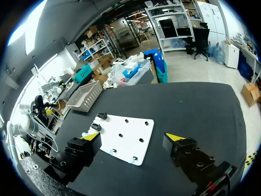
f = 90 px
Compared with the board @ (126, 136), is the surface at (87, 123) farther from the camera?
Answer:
Yes
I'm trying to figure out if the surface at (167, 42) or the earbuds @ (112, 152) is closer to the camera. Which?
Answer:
The nearer one is the earbuds @ (112, 152).
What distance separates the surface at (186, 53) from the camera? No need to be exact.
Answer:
203 centimetres or so.
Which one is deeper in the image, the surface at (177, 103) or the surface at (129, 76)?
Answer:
The surface at (129, 76), by depth.
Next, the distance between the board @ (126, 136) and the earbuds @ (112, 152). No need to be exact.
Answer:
Looks like 8 centimetres.
